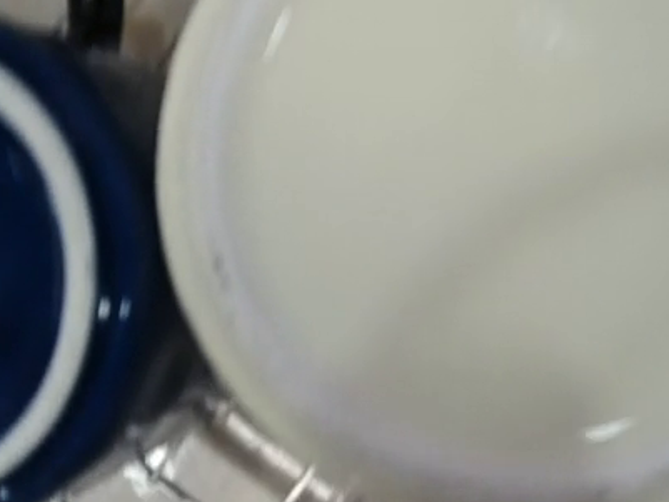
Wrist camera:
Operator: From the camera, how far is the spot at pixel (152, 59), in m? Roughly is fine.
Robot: 0.23m or so.
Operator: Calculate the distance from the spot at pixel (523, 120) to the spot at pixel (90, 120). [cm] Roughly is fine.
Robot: Around 6cm.
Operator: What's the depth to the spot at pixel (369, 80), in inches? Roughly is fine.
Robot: Around 4in.
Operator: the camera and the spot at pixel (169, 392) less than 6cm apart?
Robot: No.
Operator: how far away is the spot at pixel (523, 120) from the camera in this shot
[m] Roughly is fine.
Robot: Close to 0.11m.
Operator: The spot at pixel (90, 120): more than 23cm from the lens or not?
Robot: No.
